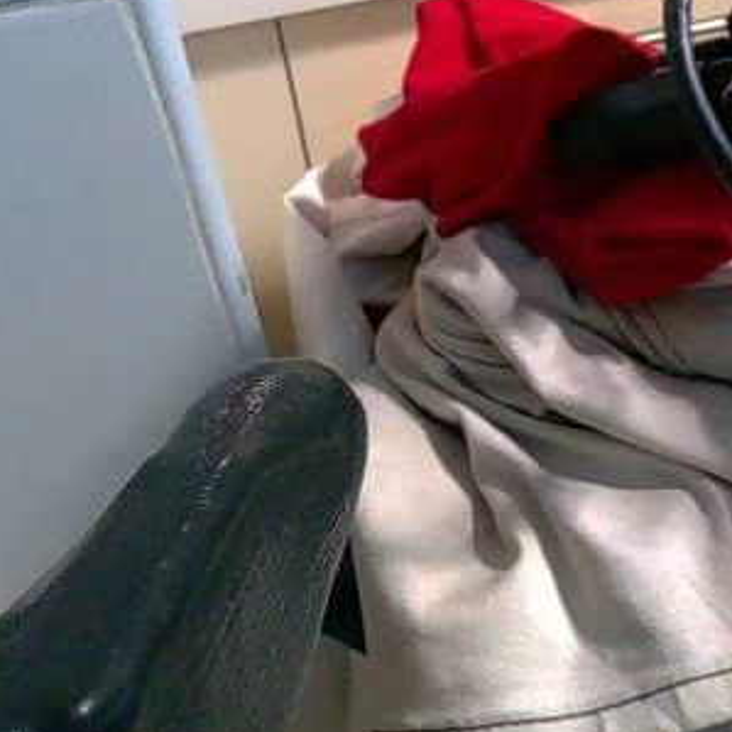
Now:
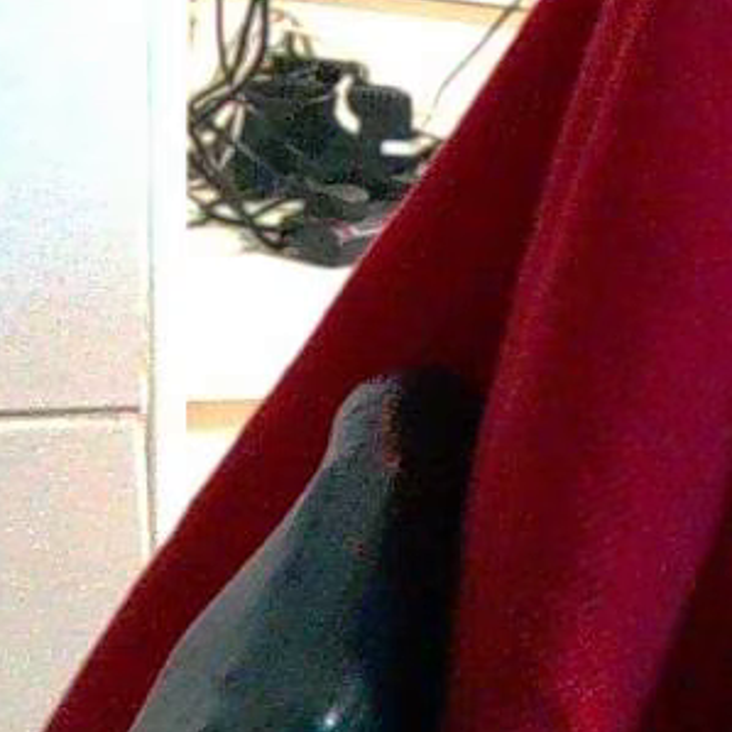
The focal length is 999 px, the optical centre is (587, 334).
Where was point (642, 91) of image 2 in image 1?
out of view
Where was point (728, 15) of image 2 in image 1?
out of view
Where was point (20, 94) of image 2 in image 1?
out of view
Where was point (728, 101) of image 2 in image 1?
out of view
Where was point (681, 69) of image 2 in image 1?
out of view
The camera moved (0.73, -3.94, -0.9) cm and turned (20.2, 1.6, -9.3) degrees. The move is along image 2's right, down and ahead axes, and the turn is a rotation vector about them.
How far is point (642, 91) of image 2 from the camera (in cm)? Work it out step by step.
In image 1: out of view, so can't triangulate
Depth ≈ 6.5 cm
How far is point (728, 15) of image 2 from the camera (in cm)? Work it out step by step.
In image 1: out of view, so can't triangulate
Depth ≈ 6.4 cm
